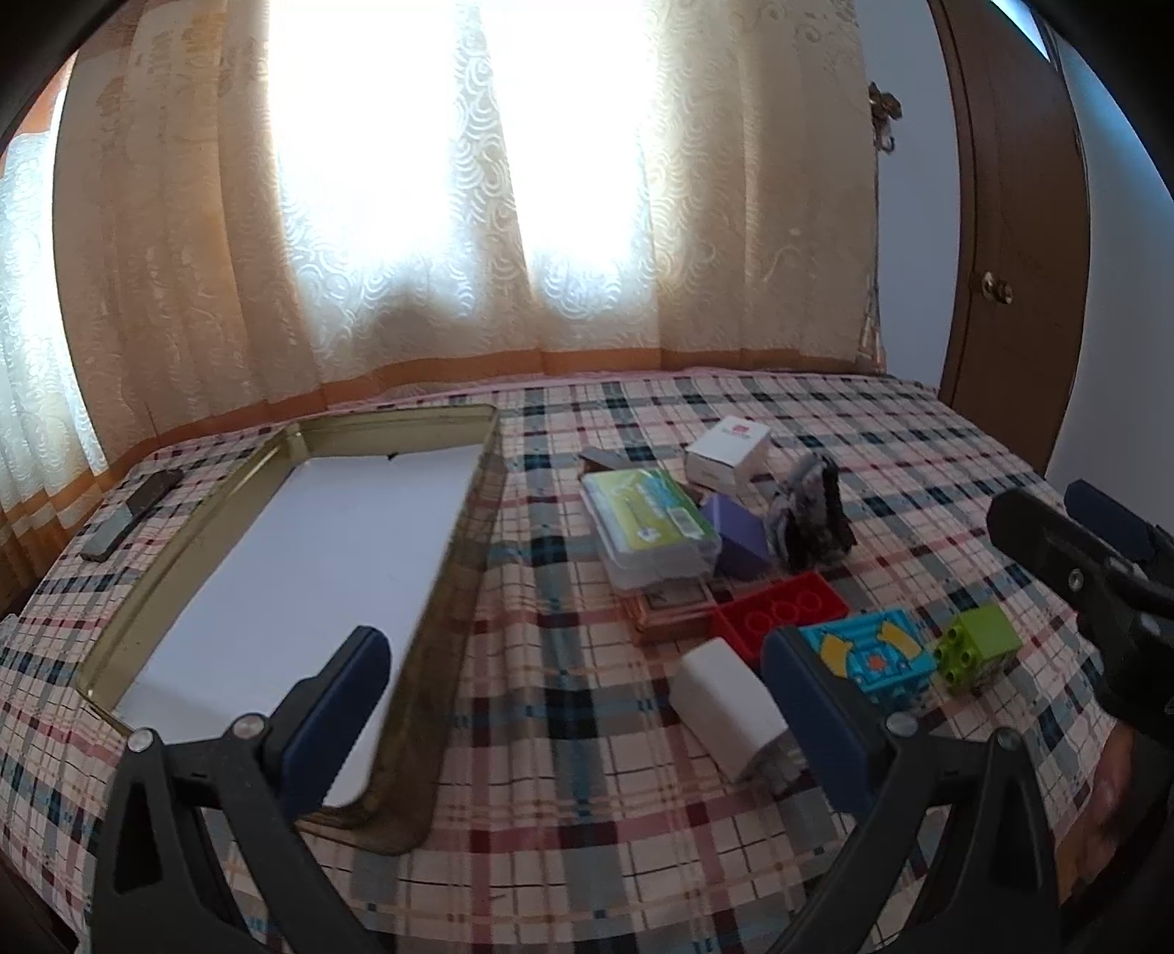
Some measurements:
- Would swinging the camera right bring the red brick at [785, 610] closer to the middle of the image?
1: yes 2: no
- 1
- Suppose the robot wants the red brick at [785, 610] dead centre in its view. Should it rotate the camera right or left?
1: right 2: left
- 1
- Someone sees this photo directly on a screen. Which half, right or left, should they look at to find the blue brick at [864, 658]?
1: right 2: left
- 1
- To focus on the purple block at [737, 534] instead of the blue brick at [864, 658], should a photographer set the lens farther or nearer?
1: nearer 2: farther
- 2
